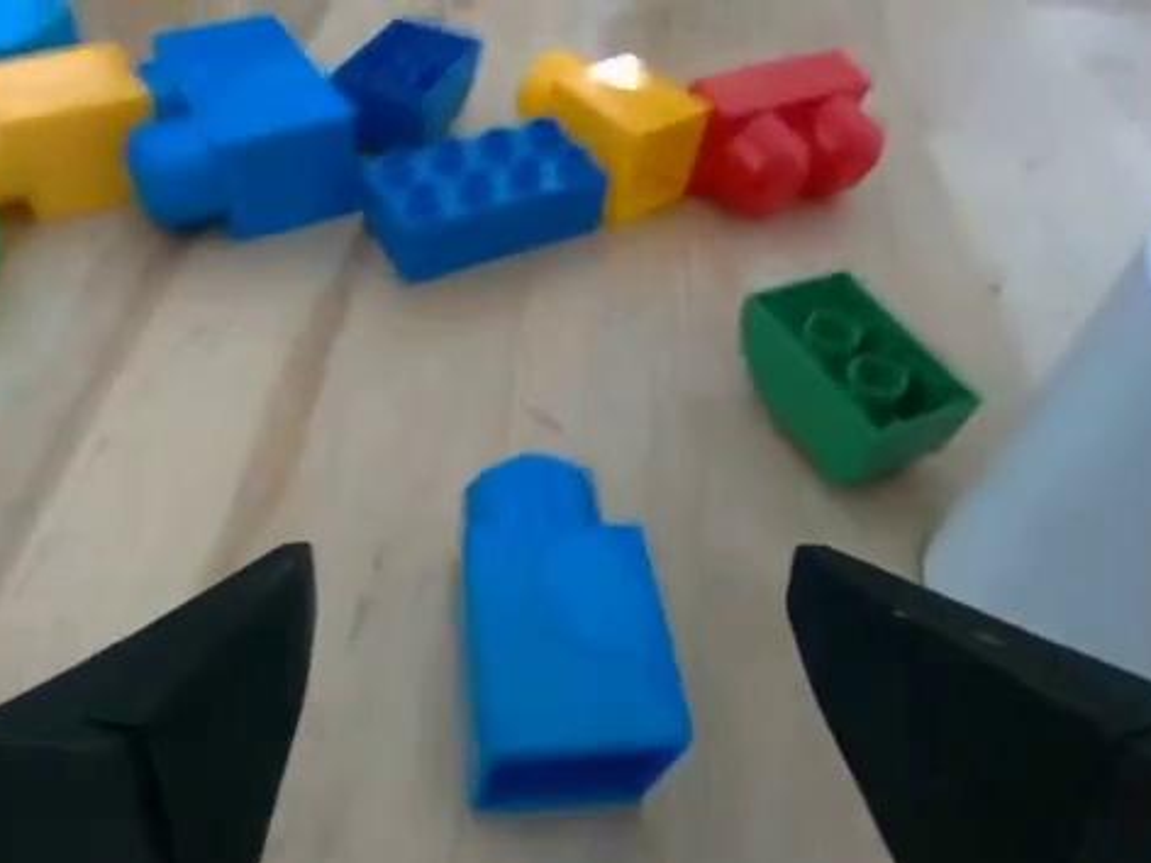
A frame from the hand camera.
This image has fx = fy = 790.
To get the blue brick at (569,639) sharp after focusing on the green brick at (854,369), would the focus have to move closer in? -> yes
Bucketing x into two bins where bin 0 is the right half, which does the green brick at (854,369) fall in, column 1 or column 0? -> column 0
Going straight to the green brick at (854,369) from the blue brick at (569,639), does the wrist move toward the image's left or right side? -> right
